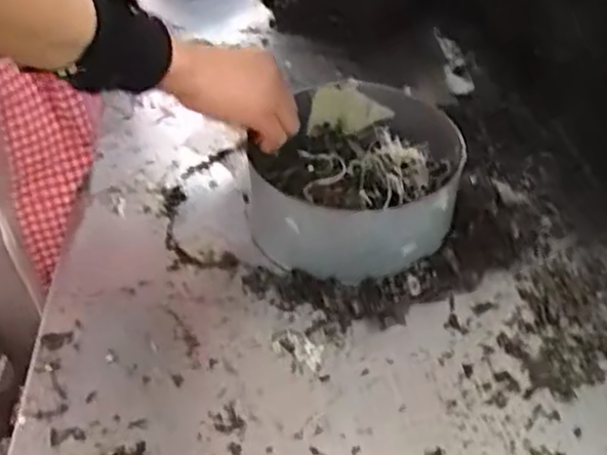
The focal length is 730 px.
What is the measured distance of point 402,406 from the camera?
53.6 centimetres

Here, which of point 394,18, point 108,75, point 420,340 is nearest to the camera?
point 108,75

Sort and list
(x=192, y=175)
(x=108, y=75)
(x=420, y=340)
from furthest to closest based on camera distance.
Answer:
1. (x=192, y=175)
2. (x=420, y=340)
3. (x=108, y=75)

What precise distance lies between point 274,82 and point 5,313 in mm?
494

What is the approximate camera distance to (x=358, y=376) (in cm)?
55.6

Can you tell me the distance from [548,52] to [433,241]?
12.67 inches

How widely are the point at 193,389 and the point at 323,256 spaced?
0.155 m

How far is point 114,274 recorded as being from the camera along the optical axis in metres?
0.629

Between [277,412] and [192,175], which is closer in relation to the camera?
[277,412]

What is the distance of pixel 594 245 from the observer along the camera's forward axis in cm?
65.4

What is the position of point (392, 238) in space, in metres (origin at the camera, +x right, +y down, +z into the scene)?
(0.073, 0.009, 0.605)

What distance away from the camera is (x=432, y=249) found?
24.46 inches

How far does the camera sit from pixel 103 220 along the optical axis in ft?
2.250

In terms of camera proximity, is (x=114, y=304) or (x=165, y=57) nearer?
(x=165, y=57)

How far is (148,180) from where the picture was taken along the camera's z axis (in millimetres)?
722

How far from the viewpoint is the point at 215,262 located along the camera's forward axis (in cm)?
64.9

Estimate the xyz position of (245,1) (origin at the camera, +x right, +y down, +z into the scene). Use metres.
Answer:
(-0.082, -0.321, 1.048)

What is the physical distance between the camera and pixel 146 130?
79.4cm

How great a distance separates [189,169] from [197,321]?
20.0 centimetres

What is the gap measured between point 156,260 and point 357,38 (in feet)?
1.478

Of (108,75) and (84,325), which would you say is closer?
(108,75)

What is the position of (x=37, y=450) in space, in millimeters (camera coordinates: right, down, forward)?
(-182, 153, 509)

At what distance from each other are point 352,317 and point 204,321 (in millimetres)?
120
